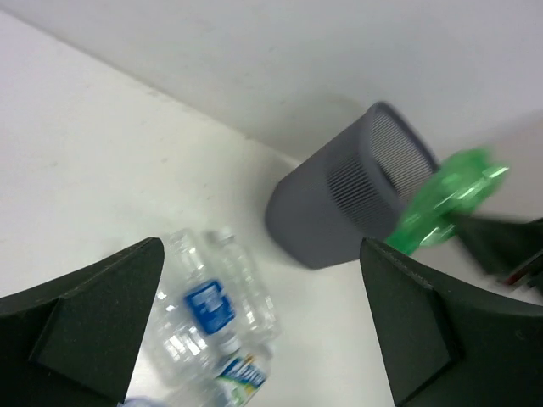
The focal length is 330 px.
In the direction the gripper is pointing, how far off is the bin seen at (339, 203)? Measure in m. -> 0.289
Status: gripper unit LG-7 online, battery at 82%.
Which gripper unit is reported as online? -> The gripper unit reported as online is LG-7.
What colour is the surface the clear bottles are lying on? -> White.
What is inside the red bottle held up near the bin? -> The bottle there is green, not red.
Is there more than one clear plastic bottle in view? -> Yes, there are several.
